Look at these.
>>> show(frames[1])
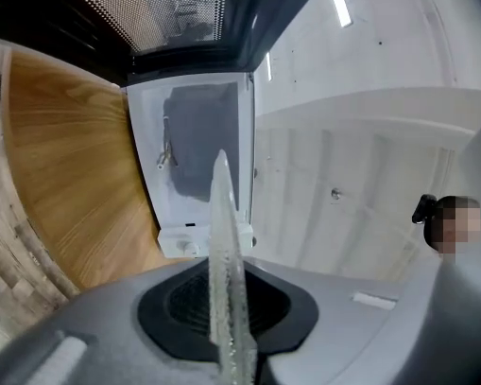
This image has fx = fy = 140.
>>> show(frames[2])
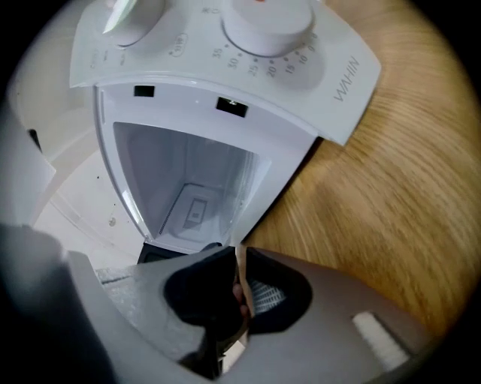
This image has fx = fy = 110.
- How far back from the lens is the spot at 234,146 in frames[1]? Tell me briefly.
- Roughly 0.275 m.
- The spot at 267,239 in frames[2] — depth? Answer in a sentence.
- Its depth is about 0.170 m.
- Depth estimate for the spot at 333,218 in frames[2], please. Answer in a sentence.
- That's 0.079 m.
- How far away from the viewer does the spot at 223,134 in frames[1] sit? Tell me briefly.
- Approximately 0.260 m.
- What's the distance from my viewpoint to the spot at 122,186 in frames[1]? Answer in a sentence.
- It's roughly 0.208 m from the lens.
